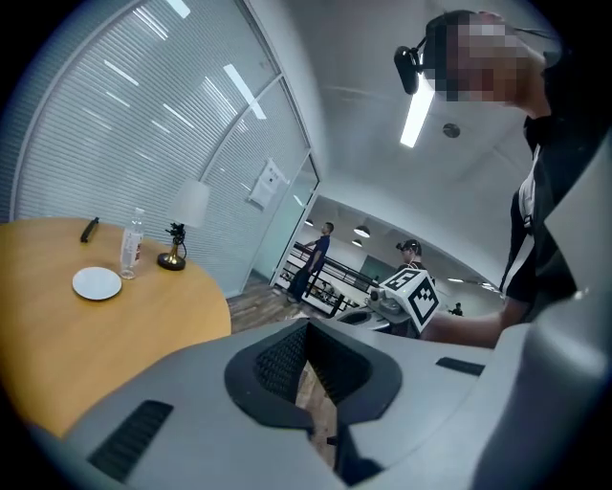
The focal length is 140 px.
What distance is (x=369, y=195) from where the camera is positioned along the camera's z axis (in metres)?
2.47

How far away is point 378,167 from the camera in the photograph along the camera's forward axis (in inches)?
92.37

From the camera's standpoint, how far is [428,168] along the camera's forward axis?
5.767ft

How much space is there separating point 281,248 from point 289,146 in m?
1.66

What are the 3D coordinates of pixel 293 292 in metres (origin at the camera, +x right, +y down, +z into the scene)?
(-0.277, 0.941, 2.835)

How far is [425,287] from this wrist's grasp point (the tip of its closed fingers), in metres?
0.17

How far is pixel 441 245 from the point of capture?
6.751 feet

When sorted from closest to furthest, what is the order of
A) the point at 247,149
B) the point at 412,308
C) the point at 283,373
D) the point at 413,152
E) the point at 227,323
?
the point at 283,373 < the point at 412,308 < the point at 227,323 < the point at 247,149 < the point at 413,152

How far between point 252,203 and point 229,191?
1.105 ft

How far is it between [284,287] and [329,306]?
1.11 m

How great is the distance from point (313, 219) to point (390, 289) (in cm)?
415.0

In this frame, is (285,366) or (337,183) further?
(337,183)

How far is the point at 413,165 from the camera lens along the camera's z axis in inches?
74.20

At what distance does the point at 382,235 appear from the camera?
383.1cm

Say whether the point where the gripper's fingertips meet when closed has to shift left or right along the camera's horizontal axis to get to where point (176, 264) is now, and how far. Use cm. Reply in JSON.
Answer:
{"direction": "left", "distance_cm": 56.5}

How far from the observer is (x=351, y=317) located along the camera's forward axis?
223mm

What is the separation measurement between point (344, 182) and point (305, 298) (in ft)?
8.40

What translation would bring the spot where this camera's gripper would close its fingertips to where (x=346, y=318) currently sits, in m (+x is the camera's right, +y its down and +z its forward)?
(0.058, 0.067, 0.112)

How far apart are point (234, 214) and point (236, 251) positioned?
0.44 meters

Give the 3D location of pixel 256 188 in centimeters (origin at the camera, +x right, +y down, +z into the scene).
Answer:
(-50.5, -58.4, 136.4)

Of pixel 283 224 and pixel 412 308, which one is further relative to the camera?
pixel 283 224

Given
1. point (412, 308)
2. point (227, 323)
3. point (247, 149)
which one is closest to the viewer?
point (412, 308)

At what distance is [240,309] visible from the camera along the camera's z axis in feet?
5.43

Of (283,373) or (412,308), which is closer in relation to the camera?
(283,373)

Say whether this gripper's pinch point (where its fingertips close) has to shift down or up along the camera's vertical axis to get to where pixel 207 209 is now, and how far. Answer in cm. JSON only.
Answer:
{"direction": "up", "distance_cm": 34.0}

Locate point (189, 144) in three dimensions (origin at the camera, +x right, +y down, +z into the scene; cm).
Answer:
(-73.4, -64.0, 64.9)

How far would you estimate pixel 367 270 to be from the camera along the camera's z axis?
3.97m
